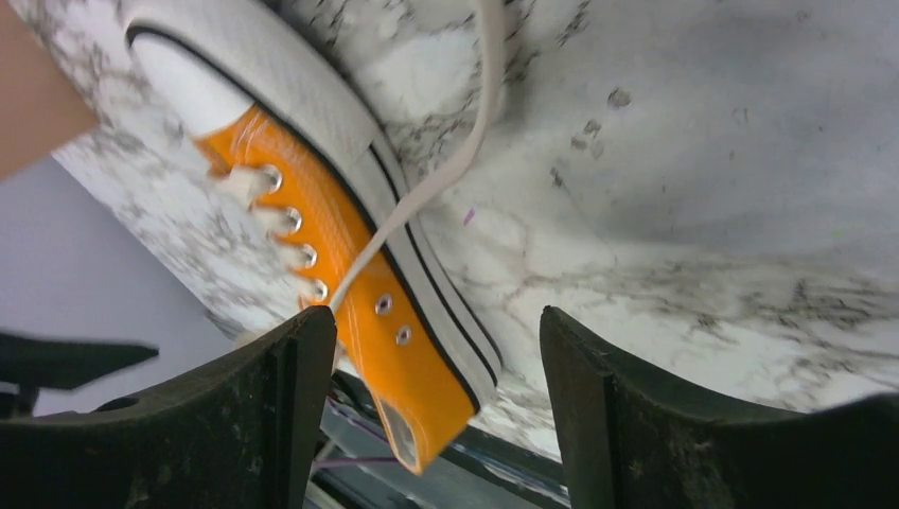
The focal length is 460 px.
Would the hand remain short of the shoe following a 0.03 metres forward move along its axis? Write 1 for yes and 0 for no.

1

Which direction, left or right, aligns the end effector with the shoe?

Left.

